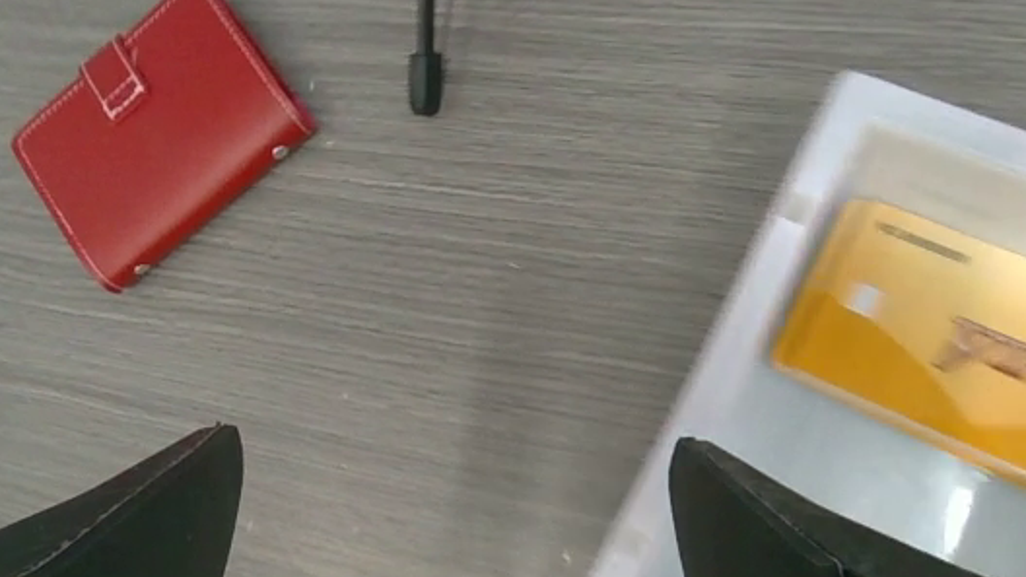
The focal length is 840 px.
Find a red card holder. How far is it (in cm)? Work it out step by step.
Pixel: (175, 119)
Opposite edges: (55, 217), (258, 48)
Apparent size = √((258 − 55)² + (217 − 48)²) = 264 px
Actual size ≈ 10.4 cm
Depth = focal length × actual size / apparent size = 840 × 10.4 / 264 = 33.1 cm
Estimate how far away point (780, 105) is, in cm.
27.6
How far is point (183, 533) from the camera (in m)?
0.123
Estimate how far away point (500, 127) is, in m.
0.302
